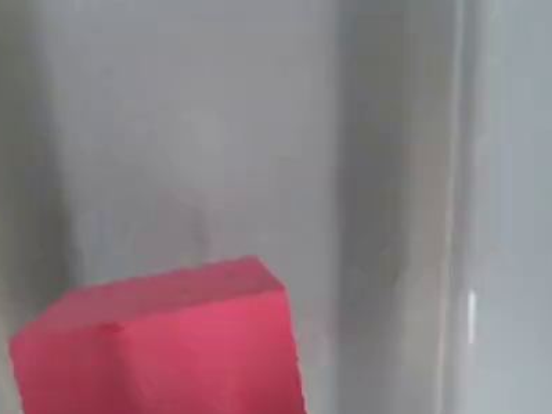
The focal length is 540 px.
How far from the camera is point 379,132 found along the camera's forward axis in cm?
19.4

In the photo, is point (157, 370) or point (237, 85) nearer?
point (157, 370)

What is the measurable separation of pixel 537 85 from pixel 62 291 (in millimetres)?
183

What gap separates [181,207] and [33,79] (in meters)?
0.068

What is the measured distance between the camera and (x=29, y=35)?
18.3 centimetres

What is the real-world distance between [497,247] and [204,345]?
12.9 cm

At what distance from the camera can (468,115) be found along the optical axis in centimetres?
19.2

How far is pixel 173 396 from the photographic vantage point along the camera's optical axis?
107 millimetres

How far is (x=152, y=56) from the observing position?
186 mm

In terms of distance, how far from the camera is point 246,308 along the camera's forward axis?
0.108 m

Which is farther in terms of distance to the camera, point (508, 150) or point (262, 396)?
point (508, 150)

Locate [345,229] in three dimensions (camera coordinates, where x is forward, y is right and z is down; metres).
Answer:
(0.200, 0.025, 0.009)

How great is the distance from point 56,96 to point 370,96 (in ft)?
0.360

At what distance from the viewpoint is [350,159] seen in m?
0.196

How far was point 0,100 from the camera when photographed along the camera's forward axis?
0.612 feet

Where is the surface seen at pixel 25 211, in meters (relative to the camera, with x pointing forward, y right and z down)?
(0.194, -0.094, 0.001)

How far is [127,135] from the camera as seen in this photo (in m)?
0.191

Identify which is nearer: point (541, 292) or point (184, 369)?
point (184, 369)

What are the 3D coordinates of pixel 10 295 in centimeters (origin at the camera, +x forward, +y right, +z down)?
(20.0, -10.5, 3.5)

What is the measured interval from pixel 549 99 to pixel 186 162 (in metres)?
0.124

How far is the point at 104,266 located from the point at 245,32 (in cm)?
9.9
